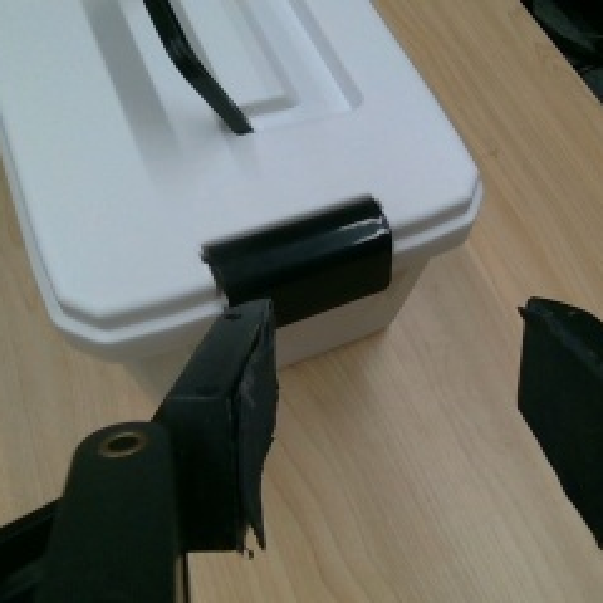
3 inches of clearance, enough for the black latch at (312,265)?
Yes.

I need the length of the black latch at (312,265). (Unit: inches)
around 2.5 inches

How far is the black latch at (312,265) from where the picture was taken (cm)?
About 19.7 centimetres from the camera.

